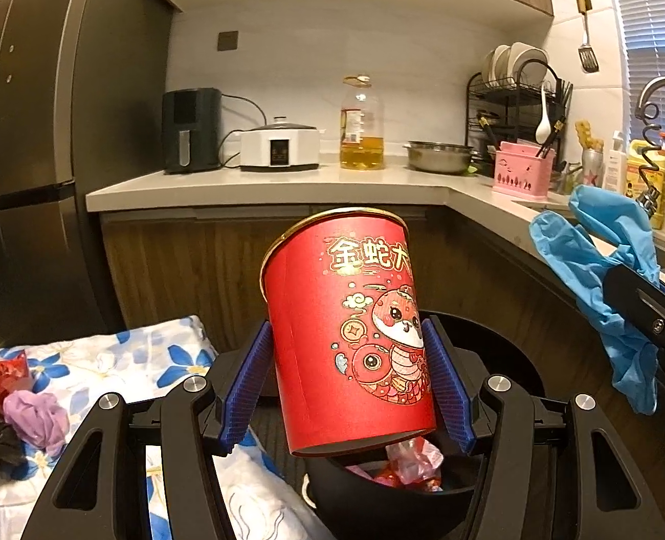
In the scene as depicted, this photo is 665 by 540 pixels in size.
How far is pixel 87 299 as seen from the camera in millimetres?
684

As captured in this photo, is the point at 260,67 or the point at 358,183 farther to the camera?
the point at 260,67

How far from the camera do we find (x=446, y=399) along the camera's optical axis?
8.5 cm

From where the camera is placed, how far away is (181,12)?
0.881 m

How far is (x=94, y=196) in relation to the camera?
2.132 feet

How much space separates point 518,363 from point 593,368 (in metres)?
0.167

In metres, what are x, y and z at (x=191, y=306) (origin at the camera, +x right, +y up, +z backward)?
(-0.398, -0.108, -0.817)

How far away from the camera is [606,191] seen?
9.9 centimetres

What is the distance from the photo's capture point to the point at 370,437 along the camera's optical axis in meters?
0.081

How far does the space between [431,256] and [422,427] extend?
0.760 metres

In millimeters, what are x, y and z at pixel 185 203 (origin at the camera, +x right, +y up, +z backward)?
(-361, 156, -694)

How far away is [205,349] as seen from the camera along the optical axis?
15.73 inches

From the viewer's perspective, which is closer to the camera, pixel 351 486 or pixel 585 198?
pixel 585 198

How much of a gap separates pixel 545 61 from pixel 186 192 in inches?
48.84

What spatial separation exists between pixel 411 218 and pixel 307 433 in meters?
0.730

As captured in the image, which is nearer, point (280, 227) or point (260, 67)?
point (280, 227)

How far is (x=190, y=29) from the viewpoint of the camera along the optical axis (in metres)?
0.930

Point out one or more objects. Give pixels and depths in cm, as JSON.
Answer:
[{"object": "upright red cup", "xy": [349, 331], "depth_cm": 9.5}]
